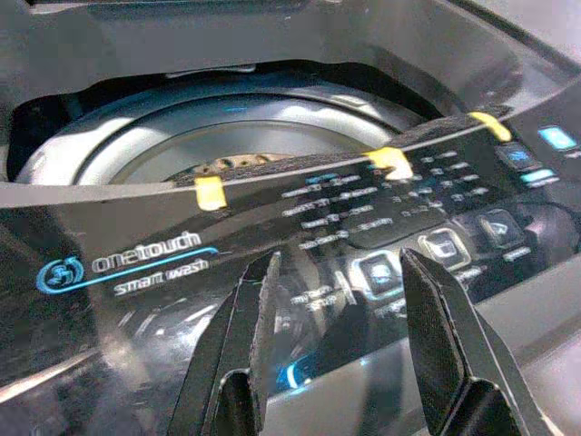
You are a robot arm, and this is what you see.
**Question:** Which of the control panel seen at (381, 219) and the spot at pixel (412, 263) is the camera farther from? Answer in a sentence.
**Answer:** Comparing how far the control panel seen at (381, 219) and the spot at pixel (412, 263) are from the camera, the farther is the control panel seen at (381, 219).

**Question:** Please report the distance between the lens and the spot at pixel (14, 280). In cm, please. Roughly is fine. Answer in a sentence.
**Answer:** The camera sees the spot at pixel (14, 280) at a depth of 11 cm.

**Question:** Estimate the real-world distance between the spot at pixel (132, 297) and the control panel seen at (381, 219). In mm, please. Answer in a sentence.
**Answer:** Between the spot at pixel (132, 297) and the control panel seen at (381, 219), the distance is 97 mm.

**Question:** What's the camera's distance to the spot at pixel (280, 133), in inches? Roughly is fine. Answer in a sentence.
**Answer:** The spot at pixel (280, 133) is at a depth of 20 in.

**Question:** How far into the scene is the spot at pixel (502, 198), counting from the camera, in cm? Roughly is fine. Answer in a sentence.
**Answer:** From the viewpoint of this photo, the spot at pixel (502, 198) is 17 cm away.

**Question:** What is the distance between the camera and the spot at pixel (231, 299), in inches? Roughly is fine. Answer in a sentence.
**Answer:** The z-distance from the camera to the spot at pixel (231, 299) is 3 in.

